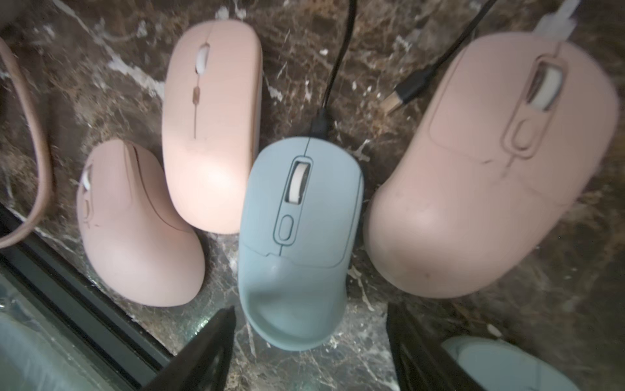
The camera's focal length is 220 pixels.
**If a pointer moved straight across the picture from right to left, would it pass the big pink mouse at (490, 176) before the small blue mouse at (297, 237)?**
yes

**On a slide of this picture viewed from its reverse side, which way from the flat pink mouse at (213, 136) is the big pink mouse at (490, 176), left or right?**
left

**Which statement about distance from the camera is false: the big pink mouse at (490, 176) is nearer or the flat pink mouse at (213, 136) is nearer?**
the flat pink mouse is nearer

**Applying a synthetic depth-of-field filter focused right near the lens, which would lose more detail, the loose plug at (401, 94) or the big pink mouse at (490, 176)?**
the loose plug

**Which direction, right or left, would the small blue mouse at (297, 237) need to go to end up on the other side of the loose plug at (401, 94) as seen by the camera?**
right

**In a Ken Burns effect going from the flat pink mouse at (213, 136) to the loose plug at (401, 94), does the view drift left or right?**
right

